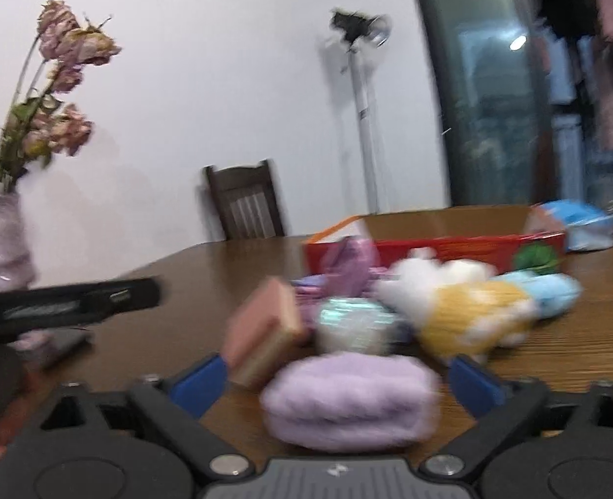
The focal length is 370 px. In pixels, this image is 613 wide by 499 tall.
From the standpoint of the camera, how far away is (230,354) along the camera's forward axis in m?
0.30

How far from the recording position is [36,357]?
387 mm

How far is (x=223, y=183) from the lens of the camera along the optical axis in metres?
1.17

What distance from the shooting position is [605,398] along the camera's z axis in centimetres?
6.3

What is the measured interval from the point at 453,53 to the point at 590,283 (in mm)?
1972

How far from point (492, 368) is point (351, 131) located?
78.27 inches

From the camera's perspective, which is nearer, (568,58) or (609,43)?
(609,43)

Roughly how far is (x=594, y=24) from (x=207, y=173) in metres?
2.65

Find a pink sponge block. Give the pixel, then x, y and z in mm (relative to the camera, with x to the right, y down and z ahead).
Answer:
[267, 327], at (-31, 60, 278)

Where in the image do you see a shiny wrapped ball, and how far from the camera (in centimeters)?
(354, 325), 28.0 centimeters

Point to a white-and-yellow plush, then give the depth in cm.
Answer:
(460, 305), 25.6 cm

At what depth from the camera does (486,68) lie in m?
1.78

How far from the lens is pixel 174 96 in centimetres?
103.8

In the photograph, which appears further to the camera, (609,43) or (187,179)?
(609,43)

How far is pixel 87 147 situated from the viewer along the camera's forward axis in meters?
0.78

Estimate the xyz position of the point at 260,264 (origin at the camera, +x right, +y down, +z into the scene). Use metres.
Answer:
(-0.091, 0.029, 0.723)

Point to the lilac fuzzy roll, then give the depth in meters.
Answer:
[349, 401], 0.195 meters

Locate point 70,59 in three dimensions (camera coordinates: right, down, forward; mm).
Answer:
(-296, -237, 338)

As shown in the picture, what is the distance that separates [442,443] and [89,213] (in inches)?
35.21

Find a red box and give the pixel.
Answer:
(435, 243)

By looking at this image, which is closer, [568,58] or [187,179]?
[187,179]

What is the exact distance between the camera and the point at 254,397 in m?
0.28
